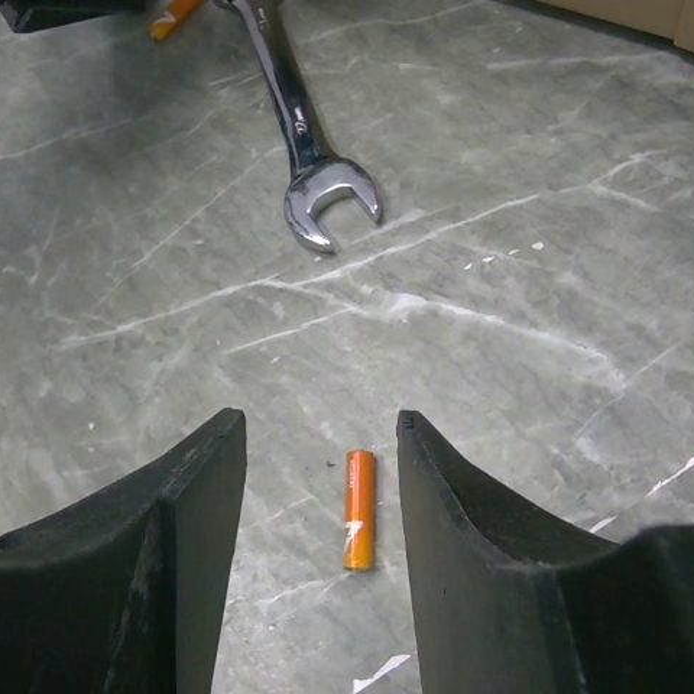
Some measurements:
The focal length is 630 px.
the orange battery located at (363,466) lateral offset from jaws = 1.4 centimetres right
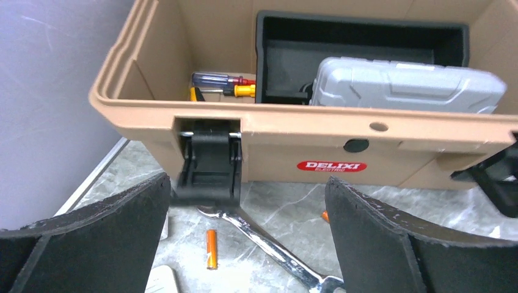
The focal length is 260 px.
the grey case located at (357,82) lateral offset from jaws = 10.1 centimetres right
